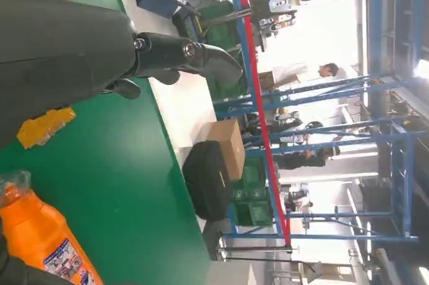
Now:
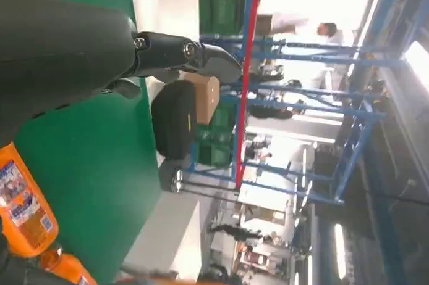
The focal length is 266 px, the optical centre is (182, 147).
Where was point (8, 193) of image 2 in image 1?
[66, 273]
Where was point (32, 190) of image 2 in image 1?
[87, 268]
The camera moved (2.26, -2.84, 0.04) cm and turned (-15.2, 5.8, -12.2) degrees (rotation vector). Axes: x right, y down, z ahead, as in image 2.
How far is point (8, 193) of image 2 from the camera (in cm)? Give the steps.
In image 1: (66, 273)
Lens distortion: small
Without the rotation = (66, 273) rotated by (15.2, -5.8, 12.2) degrees = (26, 171)
Parallax in y = 171 - 193 = -22 px
Pixels from centre = 171 - 147 = 24 px
Depth = (focal length * move down - pixels from centre * move ahead) / parallax = (266 * (-2.84) - 24 * 0.04) / (-22) = (-755.44 - 0.96) / (-22) = -756.4 / (-22) = 34.4 cm
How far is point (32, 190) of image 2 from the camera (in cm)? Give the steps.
In image 1: (87, 268)
Lens distortion: small
Without the rotation = (87, 268) rotated by (15.2, -5.8, 12.2) degrees = (48, 170)
Parallax in y = 170 - 190 = -20 px
Pixels from centre = 170 - 147 = 23 px
Depth = (focal length * move down - pixels from centre * move ahead) / parallax = (266 * (-2.84) - 23 * 0.04) / (-20) = (-755.44 - 0.92) / (-20) = -756.36 / (-20) = 37.8 cm
